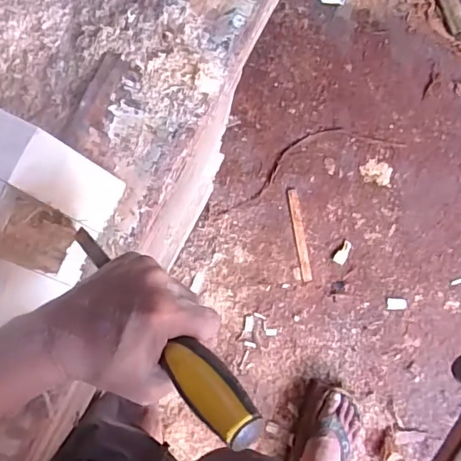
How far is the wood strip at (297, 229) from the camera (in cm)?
129.8
